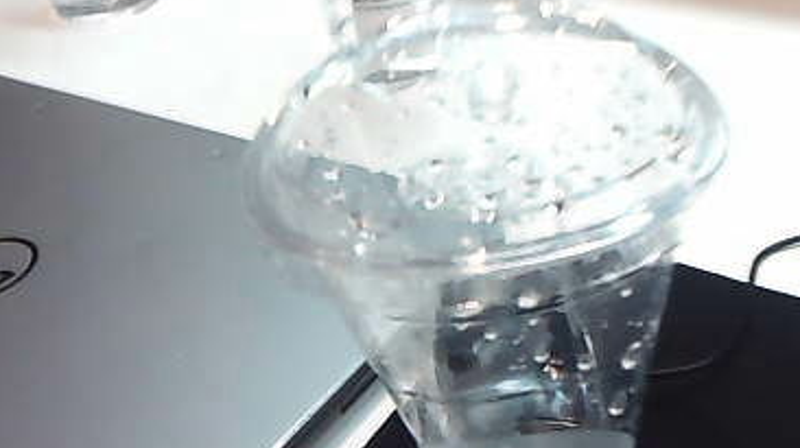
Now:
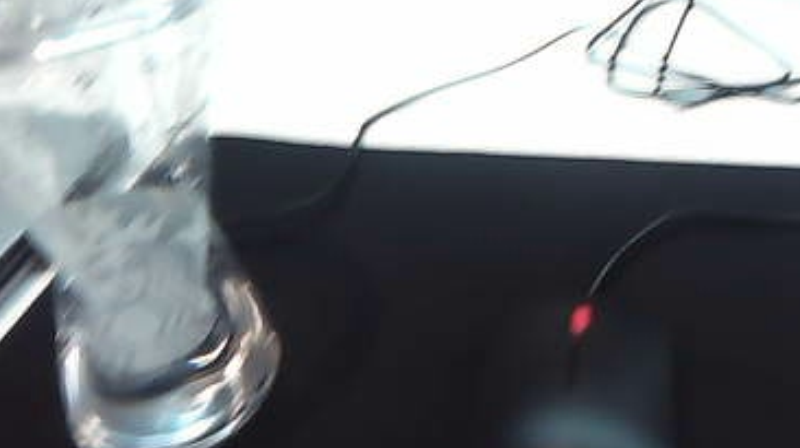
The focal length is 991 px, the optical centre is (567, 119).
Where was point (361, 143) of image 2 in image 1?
[757, 277]
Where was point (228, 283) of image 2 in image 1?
out of view
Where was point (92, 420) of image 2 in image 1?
out of view
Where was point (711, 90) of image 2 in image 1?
out of view
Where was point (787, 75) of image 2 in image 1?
out of view
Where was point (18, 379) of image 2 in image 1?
out of view
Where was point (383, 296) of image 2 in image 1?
out of view
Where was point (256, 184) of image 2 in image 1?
hidden
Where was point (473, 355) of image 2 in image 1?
out of view
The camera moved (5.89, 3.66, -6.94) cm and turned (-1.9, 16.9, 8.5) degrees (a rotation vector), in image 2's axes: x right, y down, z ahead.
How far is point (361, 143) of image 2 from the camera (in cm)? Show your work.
Match in image 1: (757, 277)
Lens distortion: small
Without the rotation = (757, 277) rotated by (1.9, -16.9, -8.5) degrees = (481, 234)
Disparity in x = 481 − 361 = 120 px
Pixels from centre = 481 − 567 = -86 px
Depth = (focal length × move right − pixels from centre × move ahead) ÷ disparity = (991 × 5.89 − (-86) × (-6.94)) ÷ 120 = (5836.99 − 596.84) ÷ 120 = 5240.15 ÷ 120 = 43.7 cm
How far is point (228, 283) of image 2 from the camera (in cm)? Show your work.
Match in image 1: out of view, so can't triangulate
Estimated depth ≈ 29.1 cm
